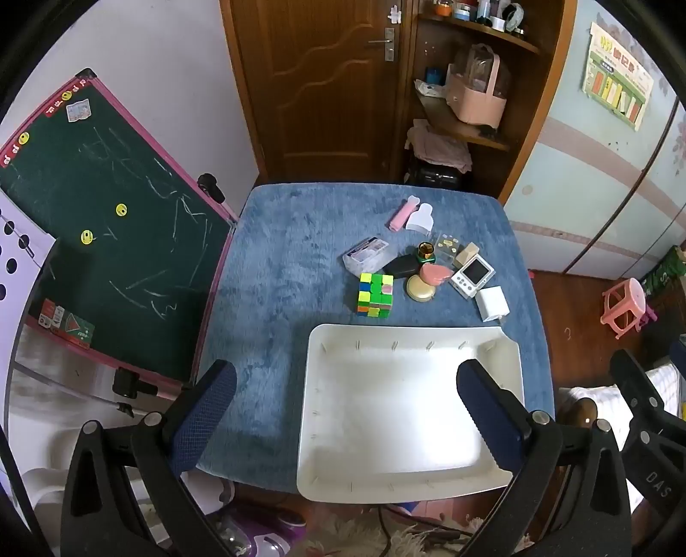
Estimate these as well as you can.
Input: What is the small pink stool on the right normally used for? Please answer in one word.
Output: Sitting
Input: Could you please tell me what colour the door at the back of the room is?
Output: The door is brown.
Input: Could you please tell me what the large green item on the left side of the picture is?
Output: A chalkboard
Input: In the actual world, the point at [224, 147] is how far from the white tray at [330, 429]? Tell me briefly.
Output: 126.0cm
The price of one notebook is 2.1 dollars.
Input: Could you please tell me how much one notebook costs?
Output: 2.1 dollars
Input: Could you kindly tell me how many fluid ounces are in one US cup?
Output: 8 fluid ounces
